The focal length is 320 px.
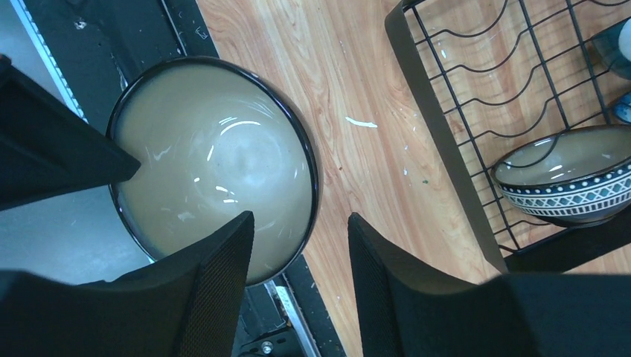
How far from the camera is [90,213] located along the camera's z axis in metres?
0.346

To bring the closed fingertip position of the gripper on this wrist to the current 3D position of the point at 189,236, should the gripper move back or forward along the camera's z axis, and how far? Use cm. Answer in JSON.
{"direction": "forward", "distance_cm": 4.7}

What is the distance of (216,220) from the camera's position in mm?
202

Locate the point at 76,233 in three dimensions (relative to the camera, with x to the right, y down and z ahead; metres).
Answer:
(-0.261, 0.062, 0.350)

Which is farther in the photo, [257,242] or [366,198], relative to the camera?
[366,198]

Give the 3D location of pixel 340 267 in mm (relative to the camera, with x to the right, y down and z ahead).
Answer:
(32, 104, 367)

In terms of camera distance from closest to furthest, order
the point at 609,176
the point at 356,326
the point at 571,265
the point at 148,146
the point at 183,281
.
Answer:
the point at 183,281 → the point at 148,146 → the point at 609,176 → the point at 571,265 → the point at 356,326

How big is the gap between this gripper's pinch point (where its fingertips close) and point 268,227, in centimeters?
4.1

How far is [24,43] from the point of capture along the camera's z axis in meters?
0.309

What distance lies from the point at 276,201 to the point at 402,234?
21.9 centimetres

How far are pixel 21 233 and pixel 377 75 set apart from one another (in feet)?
1.378

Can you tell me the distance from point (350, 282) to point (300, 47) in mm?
262

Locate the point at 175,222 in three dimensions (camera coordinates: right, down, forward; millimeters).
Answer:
(-84, 28, 196)

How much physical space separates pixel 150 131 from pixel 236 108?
51mm

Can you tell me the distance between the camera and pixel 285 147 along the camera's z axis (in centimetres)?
17.7

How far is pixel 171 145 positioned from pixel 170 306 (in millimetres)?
143

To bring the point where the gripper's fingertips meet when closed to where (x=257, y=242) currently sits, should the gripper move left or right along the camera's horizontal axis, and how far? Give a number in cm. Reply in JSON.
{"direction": "left", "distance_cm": 2.6}

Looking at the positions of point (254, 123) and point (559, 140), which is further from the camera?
point (559, 140)

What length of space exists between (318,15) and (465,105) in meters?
0.175

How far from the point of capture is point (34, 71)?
0.314 meters

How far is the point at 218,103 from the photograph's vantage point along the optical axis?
6.69 inches

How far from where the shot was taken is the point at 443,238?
36.2 cm

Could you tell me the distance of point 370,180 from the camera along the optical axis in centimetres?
34.7

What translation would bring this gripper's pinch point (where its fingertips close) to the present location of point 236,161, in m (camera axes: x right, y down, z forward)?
(-0.041, -0.029, 0.046)

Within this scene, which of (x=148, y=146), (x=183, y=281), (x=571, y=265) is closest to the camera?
(x=183, y=281)

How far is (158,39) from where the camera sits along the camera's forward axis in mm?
313

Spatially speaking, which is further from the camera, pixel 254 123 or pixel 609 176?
pixel 609 176
